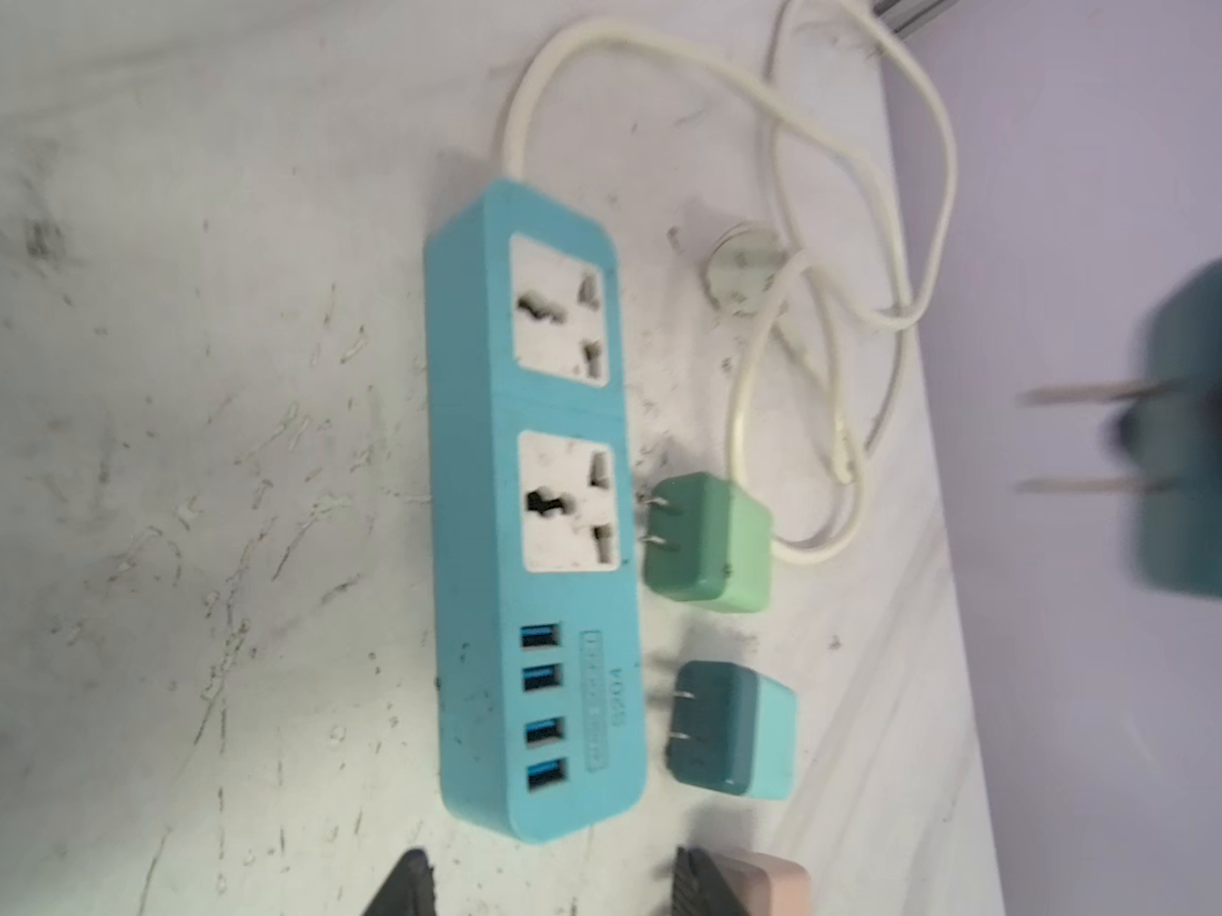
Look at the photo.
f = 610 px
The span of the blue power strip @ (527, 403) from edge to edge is 5.6 cm.
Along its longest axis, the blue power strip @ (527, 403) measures 15.7 cm.
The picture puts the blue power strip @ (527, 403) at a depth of 15.7 cm.
